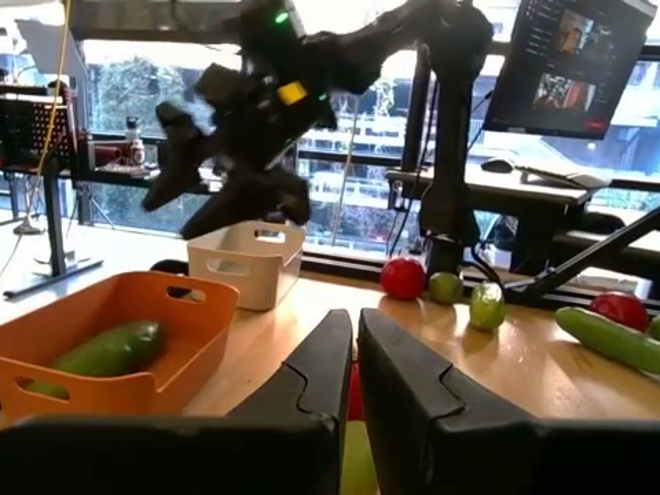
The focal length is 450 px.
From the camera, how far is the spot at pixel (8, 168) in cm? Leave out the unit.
237.0

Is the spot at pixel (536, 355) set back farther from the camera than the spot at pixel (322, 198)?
No

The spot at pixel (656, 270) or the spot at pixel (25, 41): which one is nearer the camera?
spot at pixel (656, 270)

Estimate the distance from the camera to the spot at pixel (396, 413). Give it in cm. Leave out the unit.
7.1

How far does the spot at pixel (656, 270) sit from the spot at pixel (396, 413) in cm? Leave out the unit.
87.3

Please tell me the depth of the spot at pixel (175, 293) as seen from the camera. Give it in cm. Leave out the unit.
49.2

